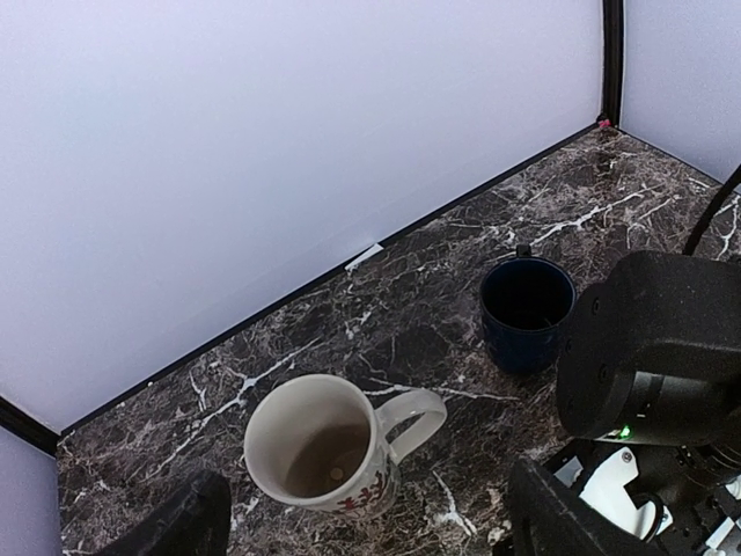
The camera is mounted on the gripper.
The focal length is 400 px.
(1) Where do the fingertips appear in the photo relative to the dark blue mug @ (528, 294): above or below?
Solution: below
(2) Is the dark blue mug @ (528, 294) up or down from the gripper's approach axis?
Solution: down
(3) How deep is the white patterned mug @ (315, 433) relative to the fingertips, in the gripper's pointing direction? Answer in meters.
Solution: around 0.17 meters
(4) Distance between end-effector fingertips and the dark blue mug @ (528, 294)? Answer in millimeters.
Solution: around 334 millimeters
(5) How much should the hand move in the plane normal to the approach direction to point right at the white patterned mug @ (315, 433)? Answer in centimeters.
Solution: 4 centimeters left; 15 centimeters down
